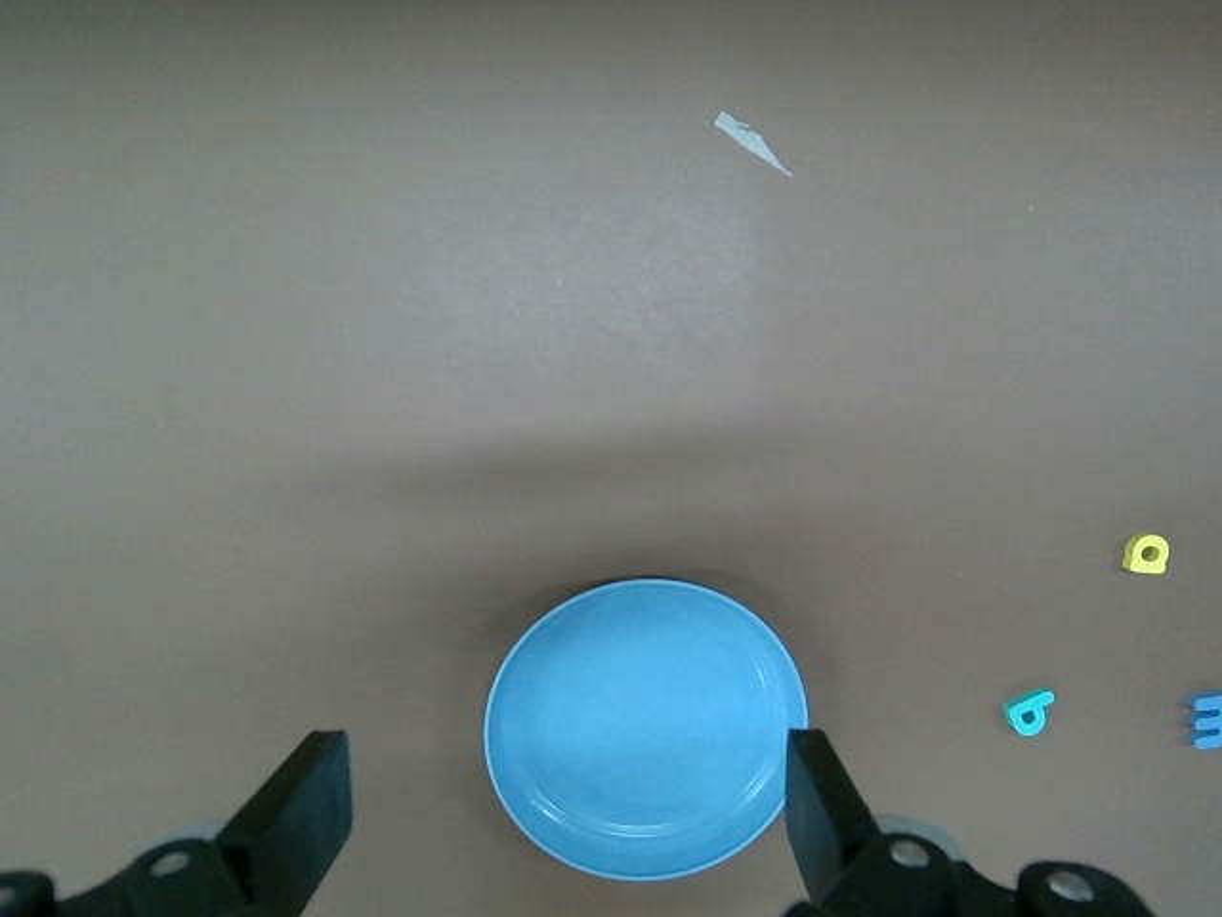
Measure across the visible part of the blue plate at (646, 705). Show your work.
Physical size ~ 19.3 cm
Edge pixels: (599, 873), (685, 584)
Size in the image = sqrt((685 - 599)**2 + (873 - 584)**2) = 302 px
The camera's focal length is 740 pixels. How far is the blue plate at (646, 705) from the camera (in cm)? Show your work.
Distance = focal length * physical size / size in the image = 740 * 19.3 / 302 = 47.3 cm
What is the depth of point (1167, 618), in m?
0.48
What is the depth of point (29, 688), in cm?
45.3
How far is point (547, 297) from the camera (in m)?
0.43
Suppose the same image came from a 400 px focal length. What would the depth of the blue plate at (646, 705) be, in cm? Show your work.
Distance = focal length * physical size / size in the image = 400 * 19.3 / 302 = 25.6 cm
